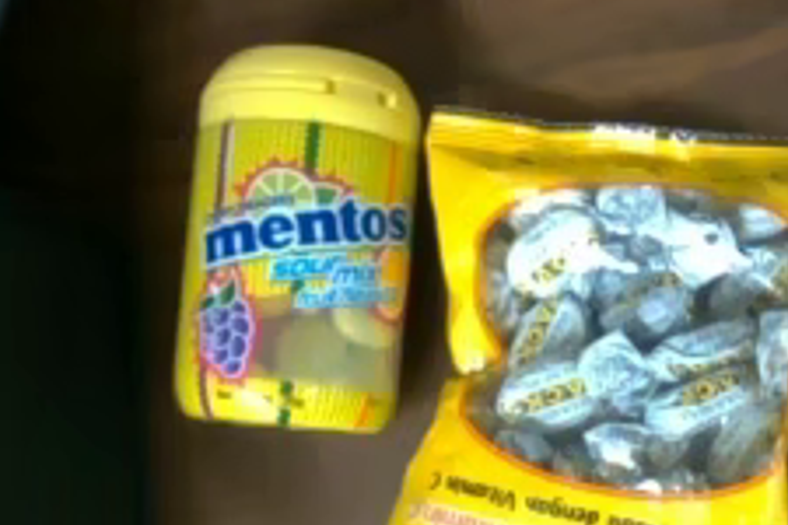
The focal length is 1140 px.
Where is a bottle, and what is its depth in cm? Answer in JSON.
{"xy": [306, 148], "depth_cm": 26.9}
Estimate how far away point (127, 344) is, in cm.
34.3
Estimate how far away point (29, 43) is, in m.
0.369
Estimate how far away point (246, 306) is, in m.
0.269
